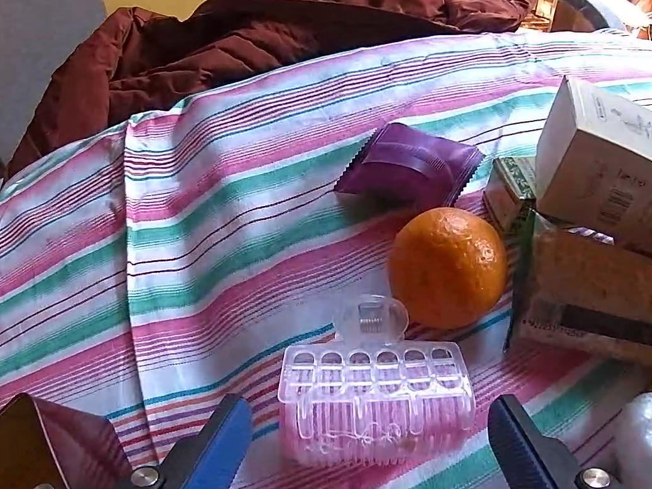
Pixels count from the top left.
Operator: In terms of depth, which comes first from the camera: the maroon jacket at (326, 2) or the purple snack packet at (403, 164)?
Robot: The purple snack packet
Operator: Longest visible extent of the purple snack packet at (403, 164) (centimetres)? Roughly is fine.
Robot: ~6 centimeters
